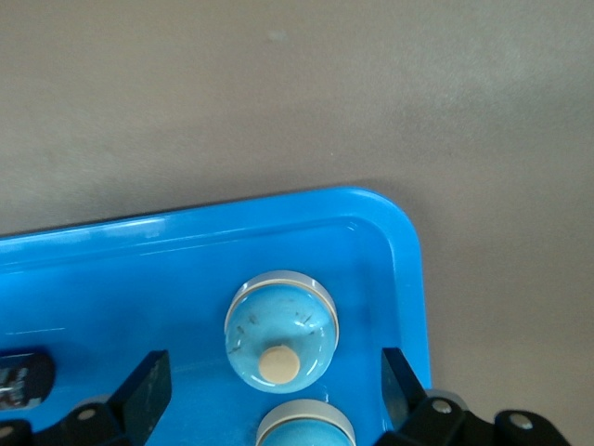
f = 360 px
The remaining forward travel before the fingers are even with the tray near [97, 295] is 0.05 m.
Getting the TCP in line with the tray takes 0.11 m to the left and 0.01 m up.
